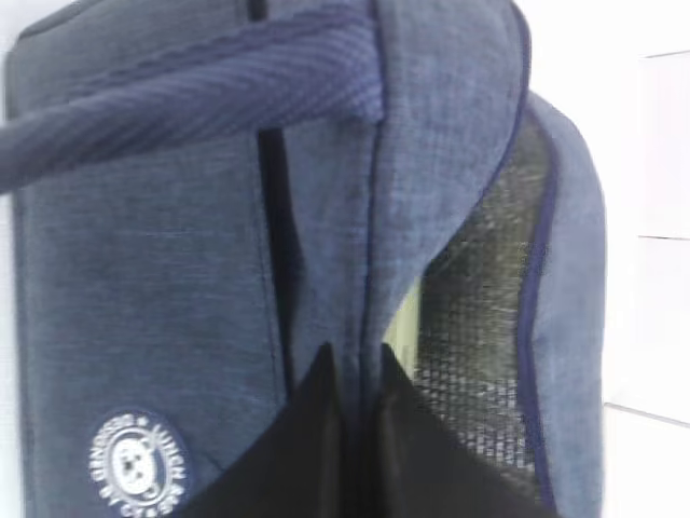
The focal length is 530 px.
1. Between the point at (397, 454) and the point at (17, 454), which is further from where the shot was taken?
the point at (17, 454)
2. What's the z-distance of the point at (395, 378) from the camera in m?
roughly 0.099 m
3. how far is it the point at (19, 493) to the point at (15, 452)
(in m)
roughly 0.020 m
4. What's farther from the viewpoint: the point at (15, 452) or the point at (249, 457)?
the point at (15, 452)
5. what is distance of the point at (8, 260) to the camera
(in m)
roughly 0.227 m
